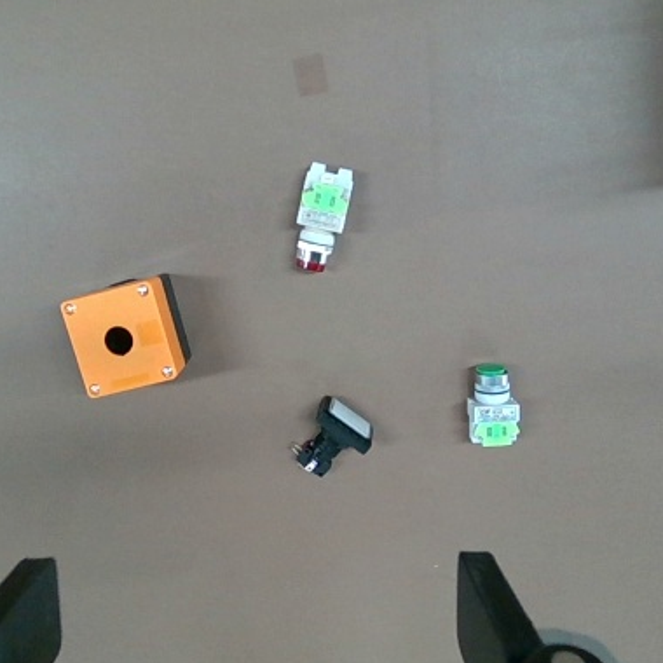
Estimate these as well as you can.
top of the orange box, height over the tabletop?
Approximately 6.4 centimeters.

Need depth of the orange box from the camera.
Approximately 51.7 centimeters.

